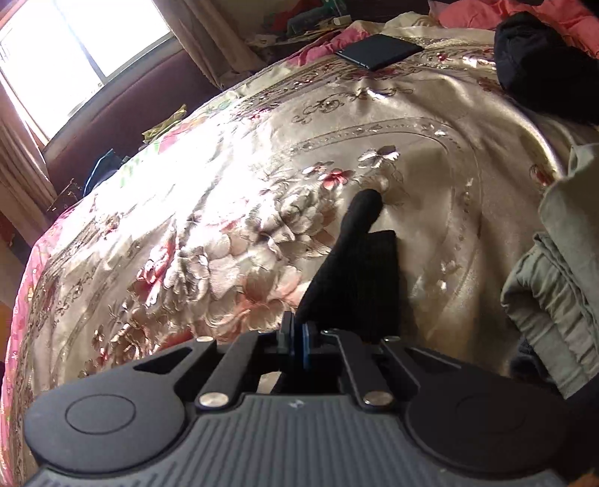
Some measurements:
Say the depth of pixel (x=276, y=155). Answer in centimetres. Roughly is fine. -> 39 cm
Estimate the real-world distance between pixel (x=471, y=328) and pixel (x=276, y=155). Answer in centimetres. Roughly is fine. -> 34 cm
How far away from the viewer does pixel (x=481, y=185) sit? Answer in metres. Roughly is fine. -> 0.21 m
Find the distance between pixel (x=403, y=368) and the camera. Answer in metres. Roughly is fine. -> 0.07 m
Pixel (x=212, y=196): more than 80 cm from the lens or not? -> No
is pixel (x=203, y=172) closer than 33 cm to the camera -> No
